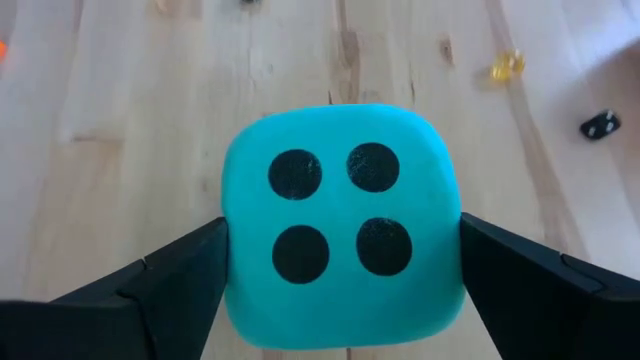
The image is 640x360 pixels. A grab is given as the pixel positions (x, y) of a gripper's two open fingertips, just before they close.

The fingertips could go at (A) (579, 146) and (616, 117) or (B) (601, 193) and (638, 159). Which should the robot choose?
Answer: A

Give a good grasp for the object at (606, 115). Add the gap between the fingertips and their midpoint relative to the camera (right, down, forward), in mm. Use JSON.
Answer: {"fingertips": [[575, 106], [614, 151]], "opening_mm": 36, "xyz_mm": [176, -31, 204]}

